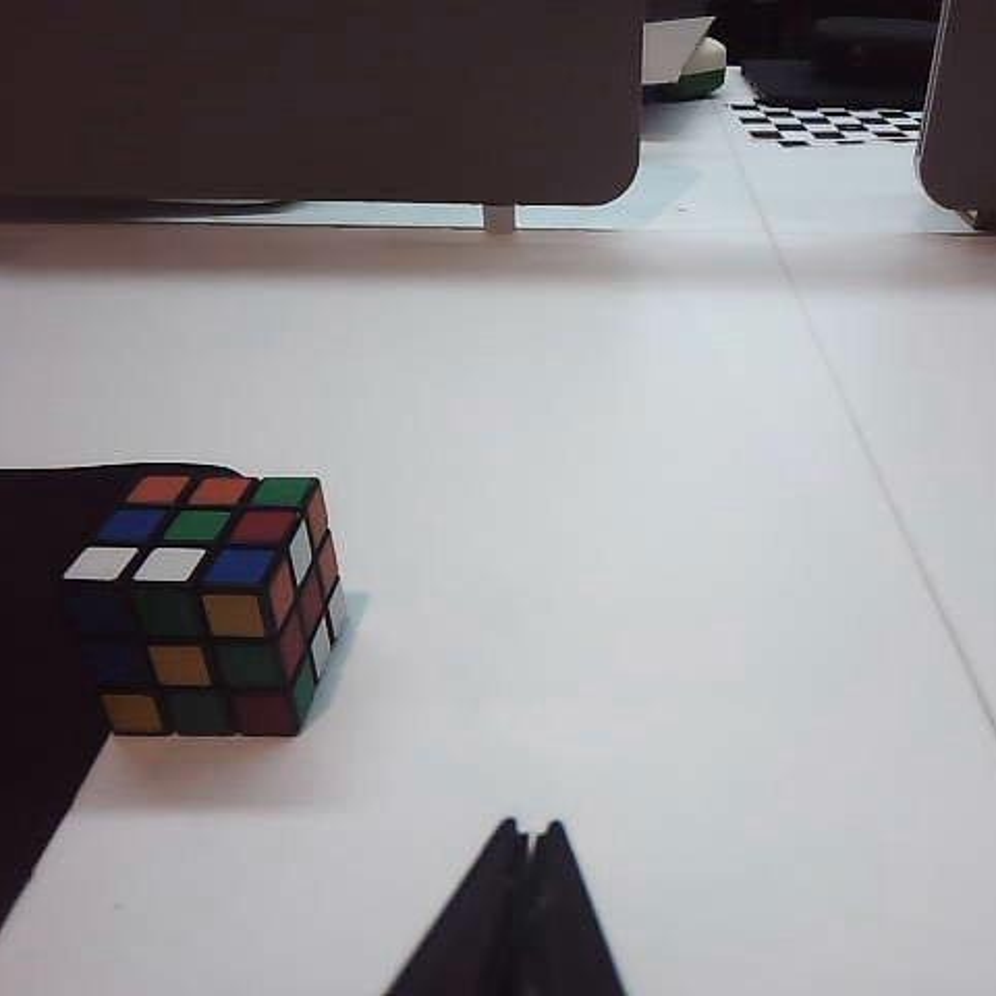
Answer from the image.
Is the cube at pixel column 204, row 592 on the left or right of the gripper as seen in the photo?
I'm going with left.
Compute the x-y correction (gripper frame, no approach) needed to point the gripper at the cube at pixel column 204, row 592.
Move 0.108 meters to the left and 0.076 meters down.
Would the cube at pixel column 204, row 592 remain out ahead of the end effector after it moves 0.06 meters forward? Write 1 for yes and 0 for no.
1
